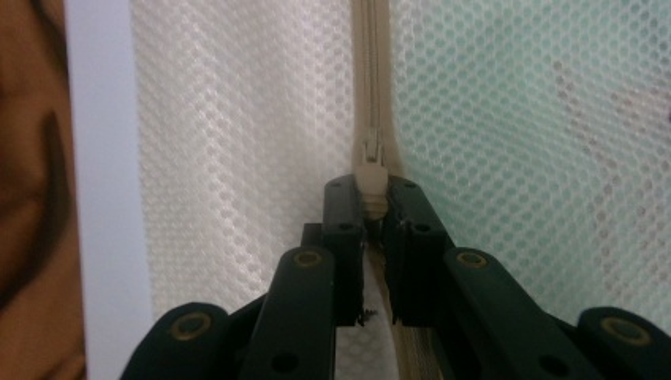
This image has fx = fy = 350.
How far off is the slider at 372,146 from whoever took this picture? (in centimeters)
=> 9.7
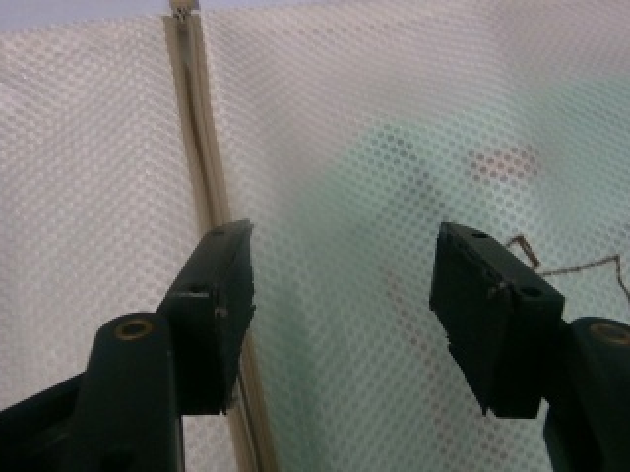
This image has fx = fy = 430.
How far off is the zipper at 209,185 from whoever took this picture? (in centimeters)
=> 16.5
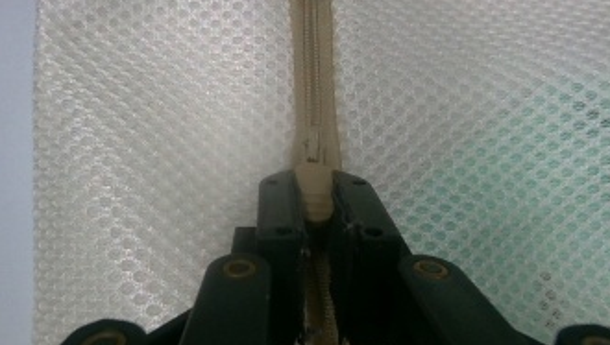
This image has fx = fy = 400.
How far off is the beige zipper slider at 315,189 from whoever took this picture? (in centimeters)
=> 9.2
